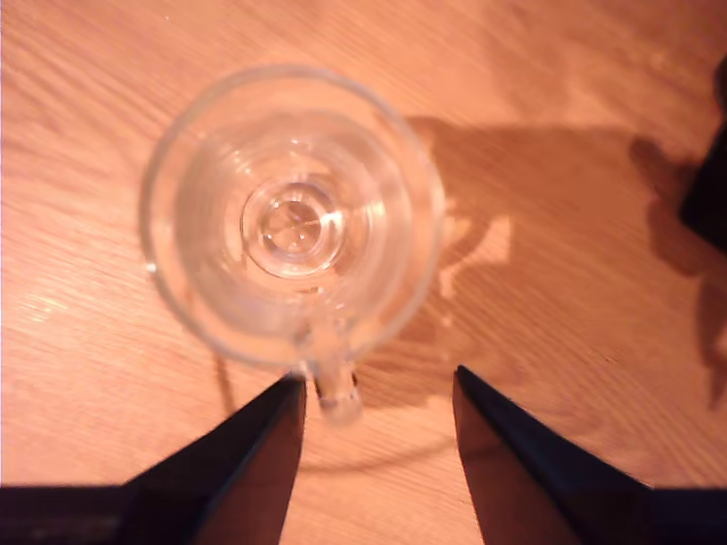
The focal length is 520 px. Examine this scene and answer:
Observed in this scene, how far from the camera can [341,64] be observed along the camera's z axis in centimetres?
21.8

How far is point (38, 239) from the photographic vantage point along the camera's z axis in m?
0.203

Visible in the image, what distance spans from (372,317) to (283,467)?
0.121 m

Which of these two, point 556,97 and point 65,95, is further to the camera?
point 556,97

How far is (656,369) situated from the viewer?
0.249 metres

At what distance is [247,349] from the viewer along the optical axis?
0.713 feet

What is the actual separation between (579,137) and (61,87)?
0.717 feet

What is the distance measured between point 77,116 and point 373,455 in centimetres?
18.5

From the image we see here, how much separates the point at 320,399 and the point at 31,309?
0.120 m

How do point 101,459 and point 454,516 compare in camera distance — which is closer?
point 101,459

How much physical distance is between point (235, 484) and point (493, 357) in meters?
0.171

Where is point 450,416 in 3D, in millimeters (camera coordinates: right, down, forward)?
(36, 65, 234)

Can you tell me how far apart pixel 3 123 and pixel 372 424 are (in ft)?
0.625

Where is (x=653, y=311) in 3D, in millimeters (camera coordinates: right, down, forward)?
(135, 19, 247)

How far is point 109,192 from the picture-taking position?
206mm

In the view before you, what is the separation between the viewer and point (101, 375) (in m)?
0.209

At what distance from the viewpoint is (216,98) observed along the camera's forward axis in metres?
0.211

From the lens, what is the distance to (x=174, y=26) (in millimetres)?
207

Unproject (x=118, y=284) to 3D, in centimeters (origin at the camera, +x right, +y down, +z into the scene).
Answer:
(-10.1, 0.5, 20.8)

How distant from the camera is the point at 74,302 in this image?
206 mm

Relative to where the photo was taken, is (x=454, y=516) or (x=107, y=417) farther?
(x=454, y=516)
